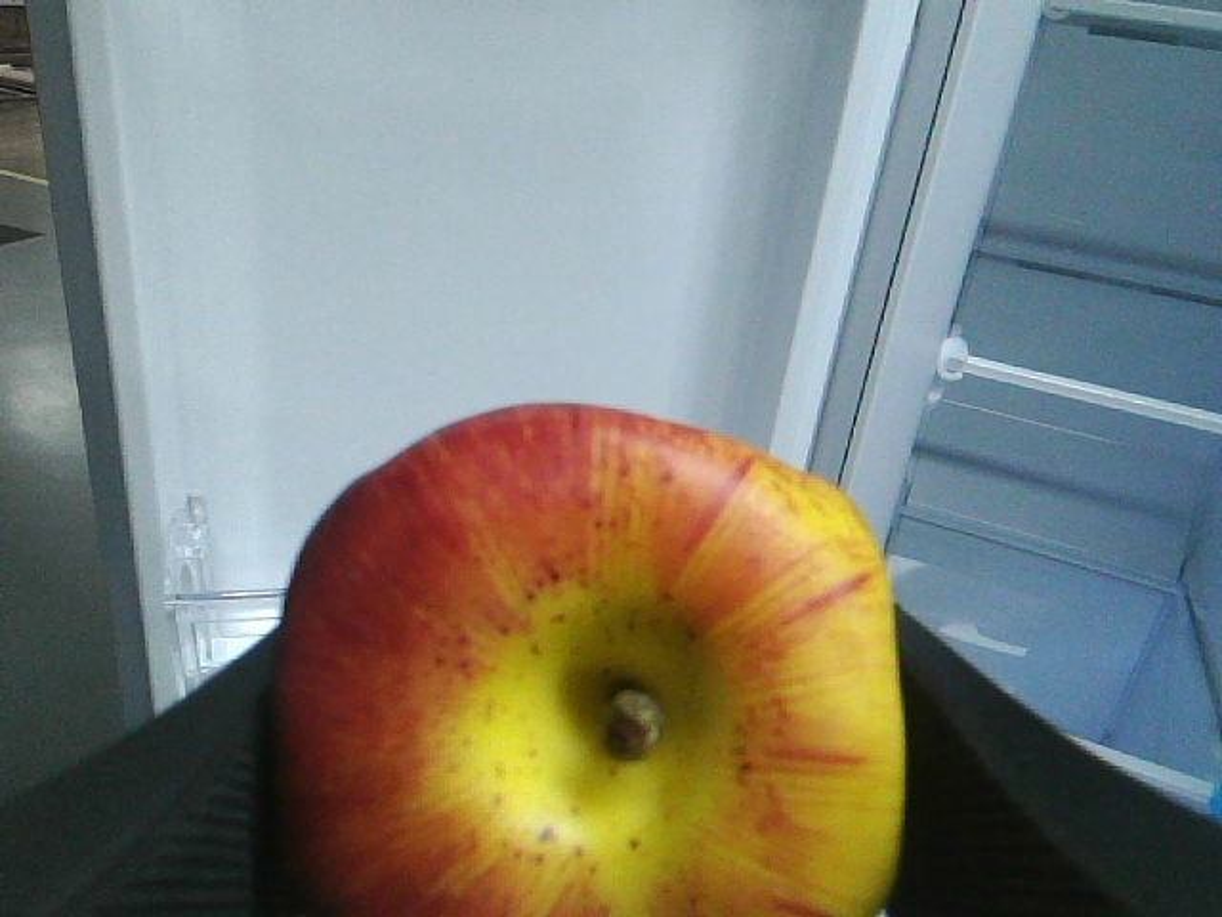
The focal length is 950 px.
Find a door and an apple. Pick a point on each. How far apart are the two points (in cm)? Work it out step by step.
Door: pixel (478, 228), depth ≈ 42.0 cm
Apple: pixel (594, 652), depth ≈ 8.8 cm
Difference in the image plane ≈ 12.3 cm
Depth difference = 42.0 - 8.8 = 33.2 cm
Total distance = √(difference in the image plane² + depth difference²) = √(12.3² + 33.2²) = 35.4 cm
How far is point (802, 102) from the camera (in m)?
0.404
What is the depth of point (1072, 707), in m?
1.128
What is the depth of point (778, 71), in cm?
40.1
